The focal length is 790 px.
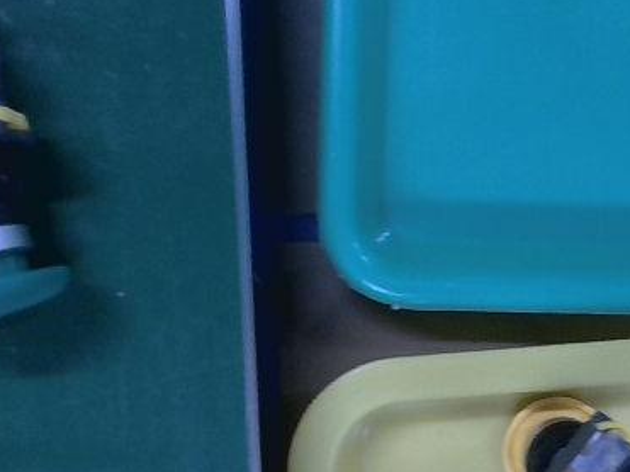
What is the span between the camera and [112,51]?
20.1 centimetres

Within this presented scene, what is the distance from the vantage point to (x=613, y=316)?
26.3 centimetres

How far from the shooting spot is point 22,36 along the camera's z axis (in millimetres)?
201

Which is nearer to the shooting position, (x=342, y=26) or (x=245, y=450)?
(x=245, y=450)

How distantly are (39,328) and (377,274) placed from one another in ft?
0.32

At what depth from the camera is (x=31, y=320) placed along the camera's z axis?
20.5cm

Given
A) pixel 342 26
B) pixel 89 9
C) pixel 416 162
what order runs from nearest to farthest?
pixel 89 9
pixel 342 26
pixel 416 162

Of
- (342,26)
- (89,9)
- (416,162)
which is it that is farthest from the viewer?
(416,162)

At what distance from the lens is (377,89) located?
0.26 metres

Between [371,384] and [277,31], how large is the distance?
0.12 metres

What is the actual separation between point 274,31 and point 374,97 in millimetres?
41

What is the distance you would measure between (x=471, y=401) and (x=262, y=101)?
122mm

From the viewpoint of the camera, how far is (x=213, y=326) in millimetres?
204

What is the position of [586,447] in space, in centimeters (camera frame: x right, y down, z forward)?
(7.6, 5.9, 21.4)

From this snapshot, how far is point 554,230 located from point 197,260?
0.13 metres

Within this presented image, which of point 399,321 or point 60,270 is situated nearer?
point 60,270

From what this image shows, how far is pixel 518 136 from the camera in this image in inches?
10.44

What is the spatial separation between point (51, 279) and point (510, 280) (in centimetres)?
13.4

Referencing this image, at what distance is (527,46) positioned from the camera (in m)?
0.26

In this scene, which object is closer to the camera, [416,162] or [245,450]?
[245,450]

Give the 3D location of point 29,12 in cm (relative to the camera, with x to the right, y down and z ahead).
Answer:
(-6.8, -5.4, 20.1)

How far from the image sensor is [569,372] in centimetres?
24.3

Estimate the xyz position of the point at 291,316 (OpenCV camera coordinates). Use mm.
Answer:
(-8, 28, 274)
